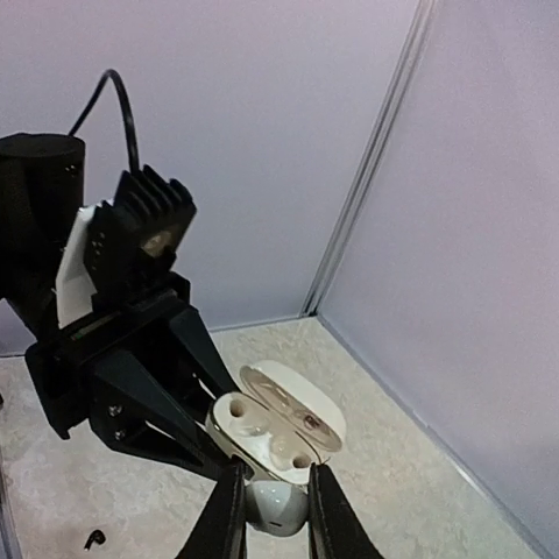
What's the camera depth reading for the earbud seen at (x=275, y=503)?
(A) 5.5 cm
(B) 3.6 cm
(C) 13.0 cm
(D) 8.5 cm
D

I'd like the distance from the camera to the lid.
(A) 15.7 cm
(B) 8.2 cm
A

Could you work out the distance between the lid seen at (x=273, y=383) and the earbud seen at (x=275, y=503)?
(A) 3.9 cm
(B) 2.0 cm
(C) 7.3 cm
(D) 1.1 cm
C

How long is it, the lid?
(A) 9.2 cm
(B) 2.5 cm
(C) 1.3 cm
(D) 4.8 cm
D

